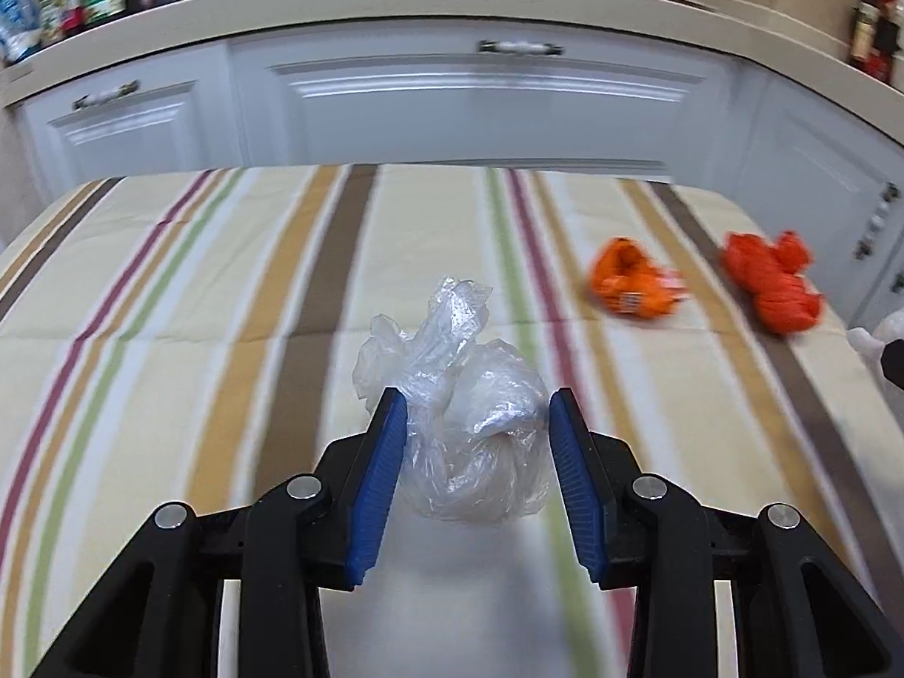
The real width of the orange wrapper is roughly 5.5 centimetres.
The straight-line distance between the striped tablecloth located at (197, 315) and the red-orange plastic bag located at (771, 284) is 36.8 centimetres.
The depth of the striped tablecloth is 24.5 centimetres.
